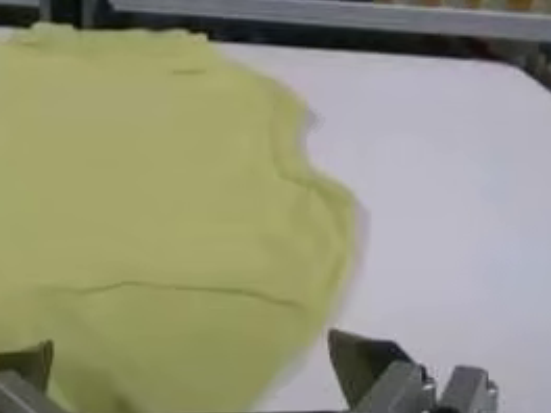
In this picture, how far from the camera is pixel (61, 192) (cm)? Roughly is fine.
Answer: 39 cm.
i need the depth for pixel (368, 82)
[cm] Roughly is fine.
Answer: 61 cm.
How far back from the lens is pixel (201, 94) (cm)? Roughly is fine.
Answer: 54 cm.
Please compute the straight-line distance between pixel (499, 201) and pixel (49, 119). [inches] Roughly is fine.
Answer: 12 in.
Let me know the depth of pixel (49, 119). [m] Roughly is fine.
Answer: 0.47 m.
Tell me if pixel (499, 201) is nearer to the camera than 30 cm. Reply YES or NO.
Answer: NO.
